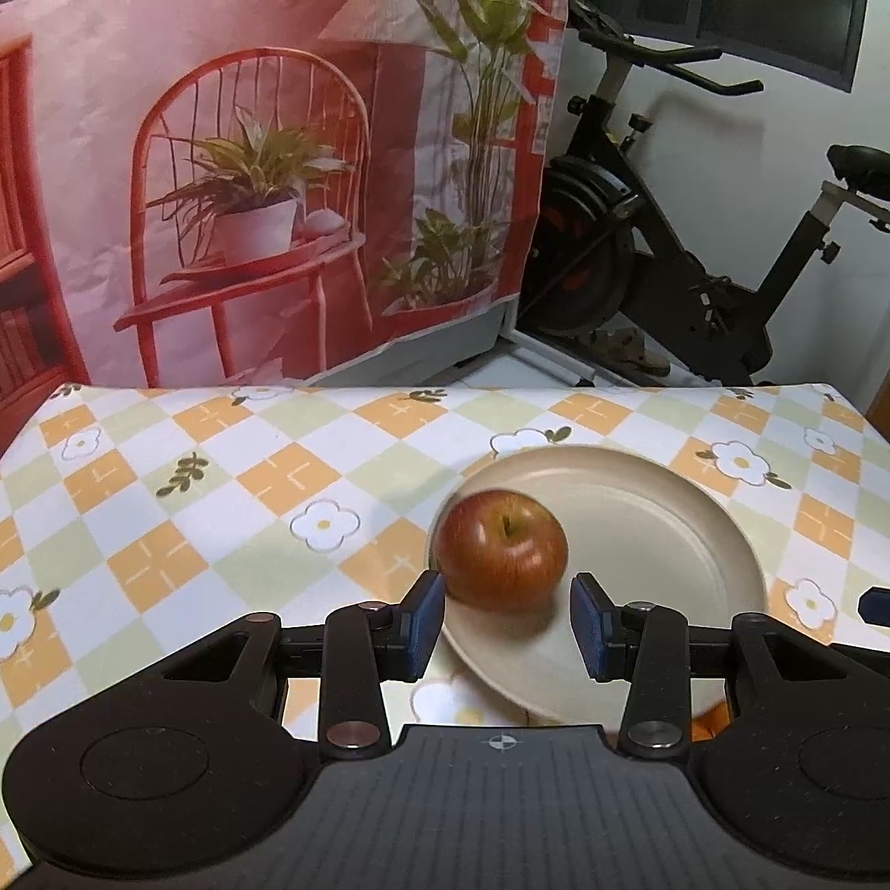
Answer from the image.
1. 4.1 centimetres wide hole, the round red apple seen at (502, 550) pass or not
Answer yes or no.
no
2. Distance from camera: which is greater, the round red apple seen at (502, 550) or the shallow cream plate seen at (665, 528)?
the shallow cream plate
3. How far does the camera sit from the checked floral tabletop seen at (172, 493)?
30.2 centimetres
